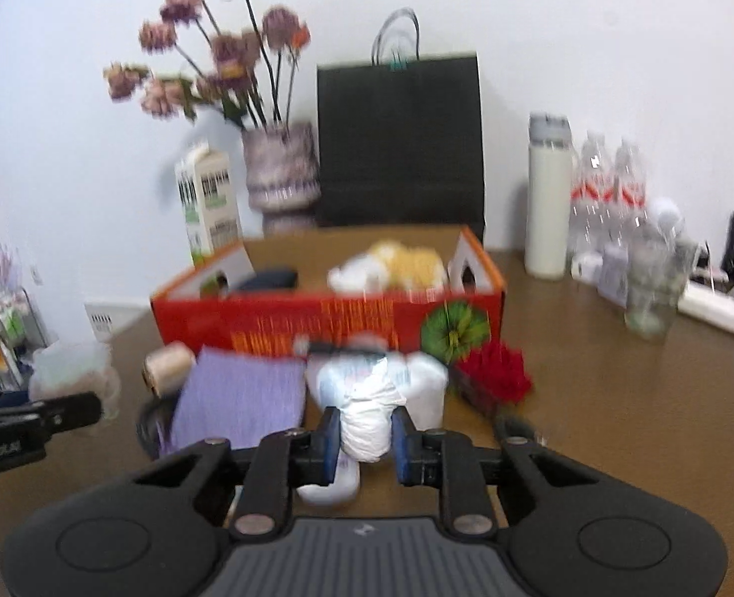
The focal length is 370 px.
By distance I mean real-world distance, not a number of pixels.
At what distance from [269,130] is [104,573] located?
23.67 inches

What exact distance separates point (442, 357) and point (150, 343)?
34.3cm

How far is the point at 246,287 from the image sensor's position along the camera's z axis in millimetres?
464

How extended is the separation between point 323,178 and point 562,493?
56.4cm

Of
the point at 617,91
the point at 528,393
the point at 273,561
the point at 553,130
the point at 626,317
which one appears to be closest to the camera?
the point at 273,561

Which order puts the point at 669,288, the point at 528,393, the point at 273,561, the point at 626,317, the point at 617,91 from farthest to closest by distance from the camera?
the point at 617,91
the point at 626,317
the point at 669,288
the point at 528,393
the point at 273,561

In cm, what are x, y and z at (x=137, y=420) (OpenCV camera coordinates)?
(-18.5, 9.4, 24.5)

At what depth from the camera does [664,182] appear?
0.50 meters

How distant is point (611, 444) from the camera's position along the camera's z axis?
8.16 inches

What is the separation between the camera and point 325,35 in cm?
54.7

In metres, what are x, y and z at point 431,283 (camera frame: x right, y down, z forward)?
(0.074, -0.018, 0.424)

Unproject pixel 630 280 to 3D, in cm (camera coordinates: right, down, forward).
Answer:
(29.6, -2.7, 34.1)

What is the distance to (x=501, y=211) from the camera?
0.62m

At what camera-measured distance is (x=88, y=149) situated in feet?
2.56

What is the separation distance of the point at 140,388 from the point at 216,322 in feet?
0.36

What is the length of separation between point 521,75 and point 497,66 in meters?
0.04

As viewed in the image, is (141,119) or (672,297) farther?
(141,119)

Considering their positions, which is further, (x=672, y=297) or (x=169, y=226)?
(x=169, y=226)

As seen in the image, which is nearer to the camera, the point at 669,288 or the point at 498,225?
the point at 669,288

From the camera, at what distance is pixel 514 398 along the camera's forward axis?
0.25m

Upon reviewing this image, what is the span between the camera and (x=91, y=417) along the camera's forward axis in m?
0.14

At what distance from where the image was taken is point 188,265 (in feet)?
2.78

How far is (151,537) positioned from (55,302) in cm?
161.4
